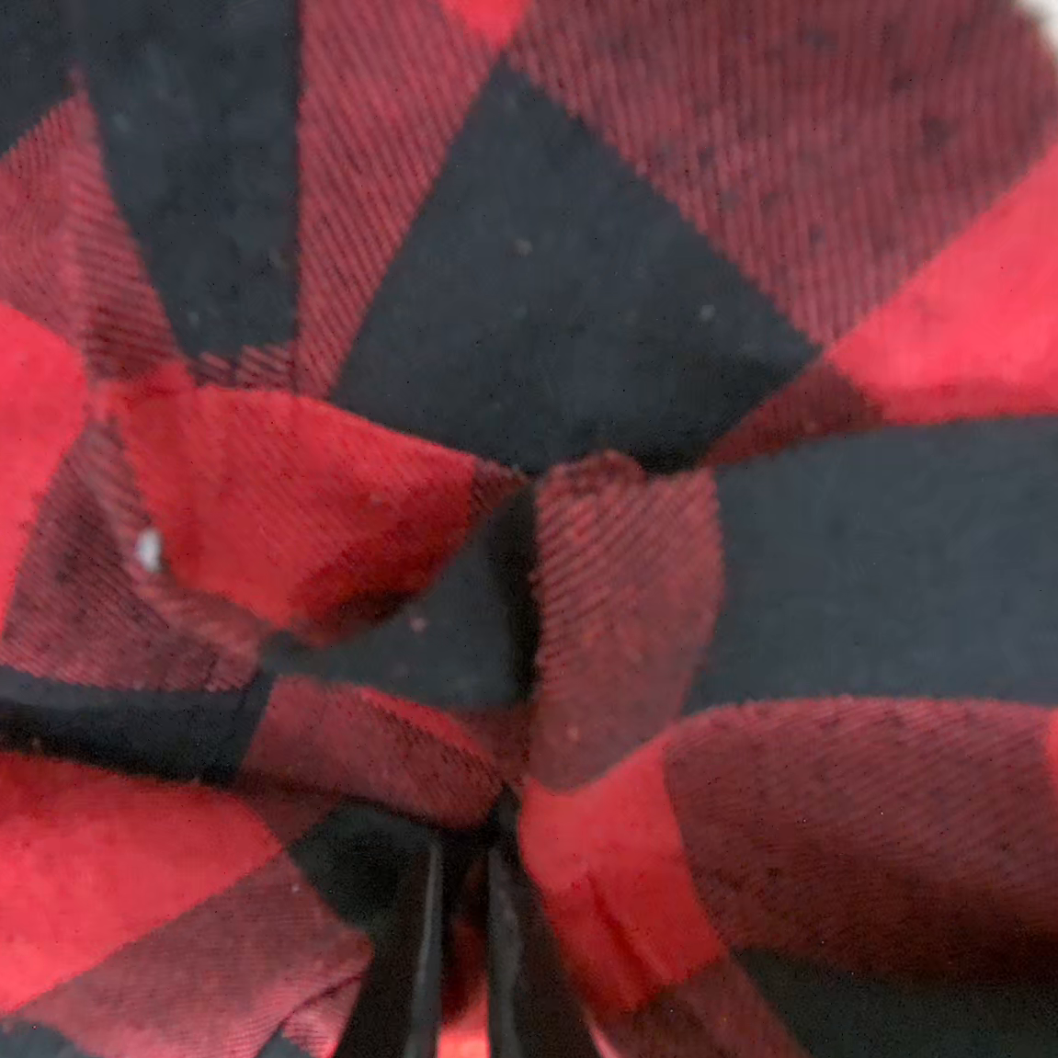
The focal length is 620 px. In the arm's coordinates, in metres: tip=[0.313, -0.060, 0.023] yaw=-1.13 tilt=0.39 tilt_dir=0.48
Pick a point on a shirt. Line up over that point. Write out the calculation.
Shirt: pixel (572, 286)
Where the gripper would land: (460, 887)
Error right in the image: about 0.014 m
Error up in the image: about 0.079 m
Image right, in the arm's axes = (cos(yaw), sin(yaw)) = (cos(-1.13), sin(-1.13)) = (0.427, -0.904)
Image up, in the arm's axes = (-sin(yaw), cos(yaw)) = (0.904, 0.427)
Move = error right * image right + error up * image up = 0.014 * (0.427, -0.904) + 0.079 * (0.904, 0.427) = (0.077, 0.021) m
Goal = tip + move = (0.313, -0.060) + (0.077, 0.021) = (0.390, -0.039) m
Length of the move = sqrt(0.077^2 + 0.021^2) = 0.080 m
Already lined up (within 0.02 m)? 0.080 >= 0.02, so no
